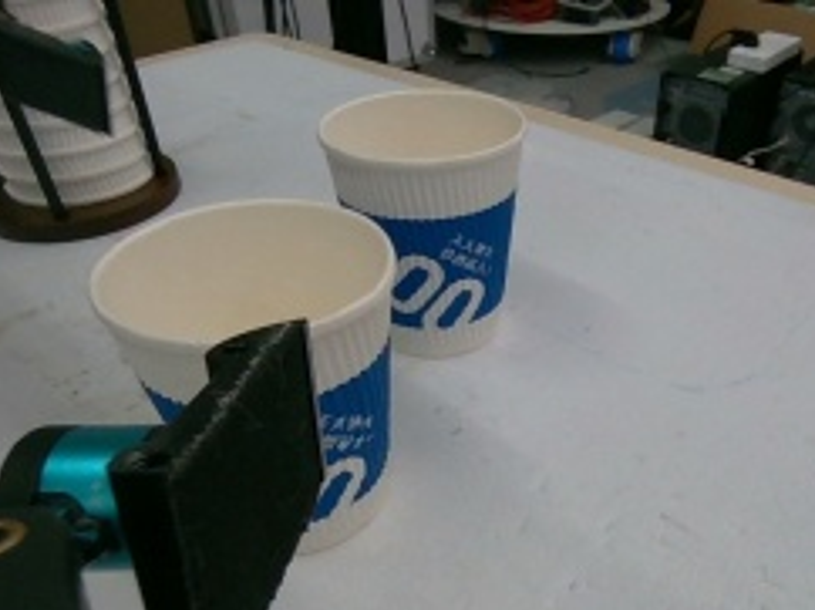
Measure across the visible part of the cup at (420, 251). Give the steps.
Physical size ≈ 11.0 cm
Opposite edges: (420, 92), (420, 355)
Size in the image = 355 - 92 = 263 px
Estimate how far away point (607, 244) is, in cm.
39.4
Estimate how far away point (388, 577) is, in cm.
23.0
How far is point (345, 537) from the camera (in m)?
0.24
